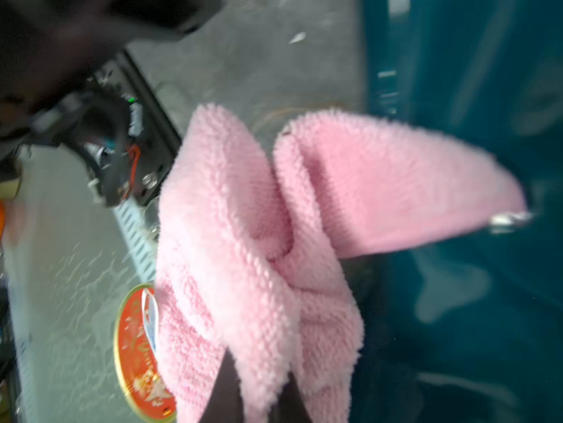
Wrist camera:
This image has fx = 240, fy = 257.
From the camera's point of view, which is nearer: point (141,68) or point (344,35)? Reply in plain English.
Point (344,35) is the nearer one.
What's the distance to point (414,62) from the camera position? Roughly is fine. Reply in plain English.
Looks like 159mm.
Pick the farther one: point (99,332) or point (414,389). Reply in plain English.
I'd go with point (99,332).
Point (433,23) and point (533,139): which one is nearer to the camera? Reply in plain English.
Point (533,139).
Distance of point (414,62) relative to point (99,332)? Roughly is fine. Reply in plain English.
About 412mm.
